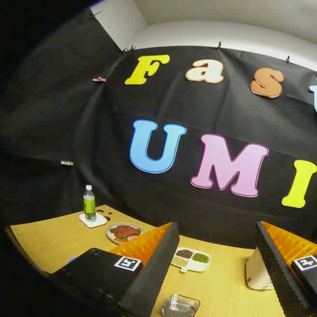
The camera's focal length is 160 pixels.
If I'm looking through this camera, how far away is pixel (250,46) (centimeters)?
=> roughly 75.1 cm
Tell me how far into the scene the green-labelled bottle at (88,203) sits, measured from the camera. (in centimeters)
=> roughly 74.8 cm
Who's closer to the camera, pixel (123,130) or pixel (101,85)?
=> pixel (123,130)
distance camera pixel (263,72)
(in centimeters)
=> roughly 69.1 cm
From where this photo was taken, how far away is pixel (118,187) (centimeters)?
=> roughly 103.6 cm
